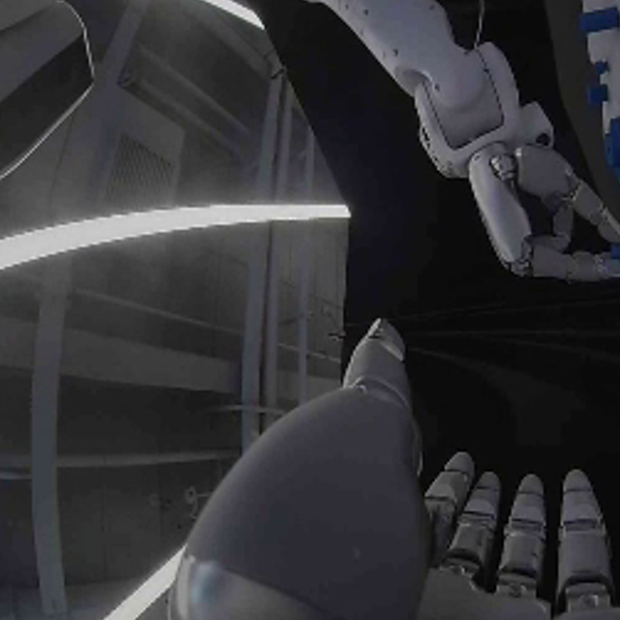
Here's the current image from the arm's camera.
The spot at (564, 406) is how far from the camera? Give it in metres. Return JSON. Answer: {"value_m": 0.82}
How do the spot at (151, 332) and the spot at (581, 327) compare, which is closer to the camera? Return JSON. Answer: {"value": "spot at (581, 327)"}
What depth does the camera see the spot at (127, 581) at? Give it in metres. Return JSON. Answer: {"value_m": 2.03}
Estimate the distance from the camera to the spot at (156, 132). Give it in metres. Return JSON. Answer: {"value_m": 2.53}
